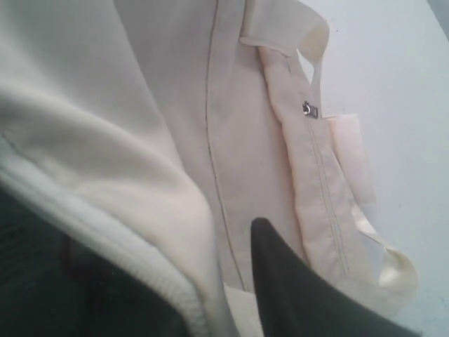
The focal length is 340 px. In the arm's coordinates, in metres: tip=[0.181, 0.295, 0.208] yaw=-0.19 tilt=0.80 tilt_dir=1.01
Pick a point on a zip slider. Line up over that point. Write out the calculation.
Zip slider: at (311, 111)
Where the gripper would land: (135, 273)
Error right in the image ~ 0.105 m
Error up in the image ~ 0.118 m
Image right, in the arm's axes = (cos(yaw), sin(yaw)) = (cos(-0.19), sin(-0.19)) = (0.982, -0.189)
Image up, in the arm's axes = (-sin(yaw), cos(yaw)) = (0.189, 0.982)
Move = error right * image right + error up * image up = 0.105 * (0.982, -0.189) + 0.118 * (0.189, 0.982) = (0.125, 0.096) m
New position = tip + move = (0.181, 0.295) + (0.125, 0.096) = (0.306, 0.391) m
Length of the move = sqrt(0.125**2 + 0.096**2) = 0.158 m
Already lined up (within 0.02 m)? 0.158 >= 0.02, so no
